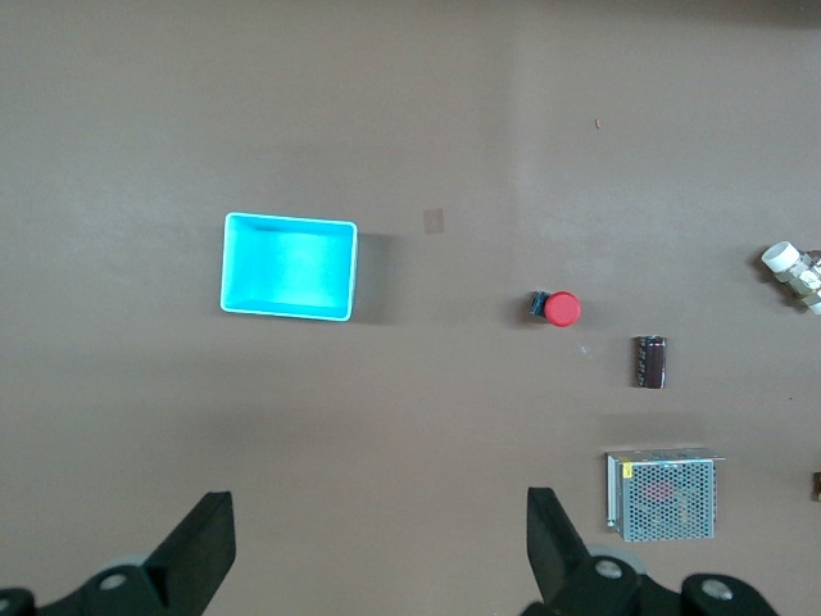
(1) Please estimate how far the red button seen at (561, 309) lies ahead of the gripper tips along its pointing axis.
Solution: 0.374 m.
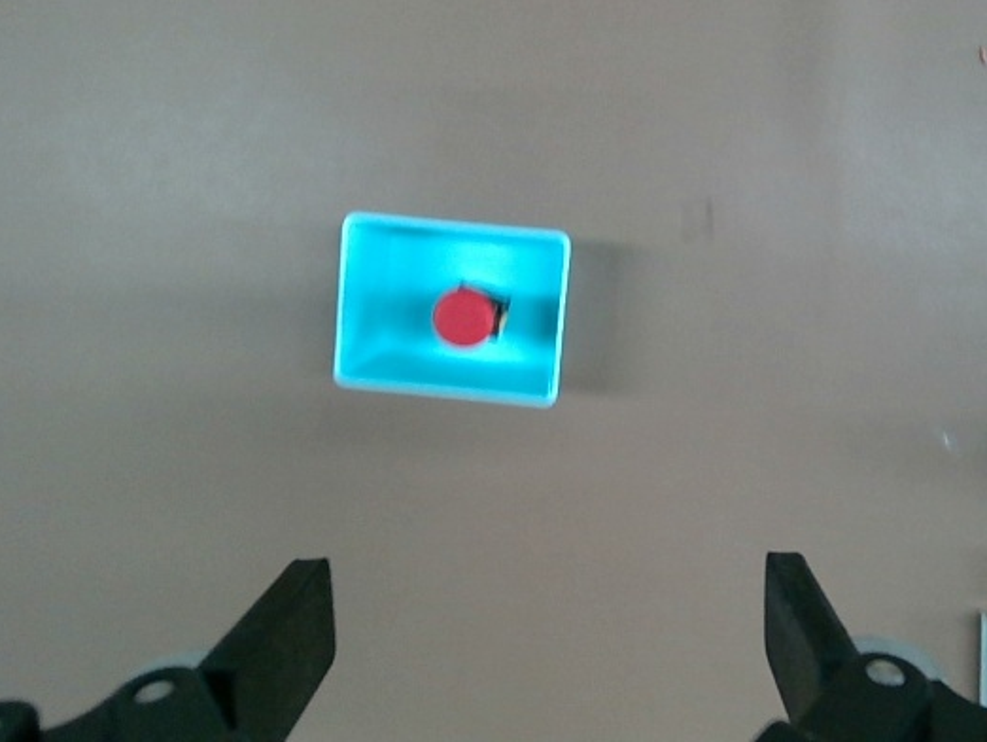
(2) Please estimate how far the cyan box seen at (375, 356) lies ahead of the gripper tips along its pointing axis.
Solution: 0.343 m.
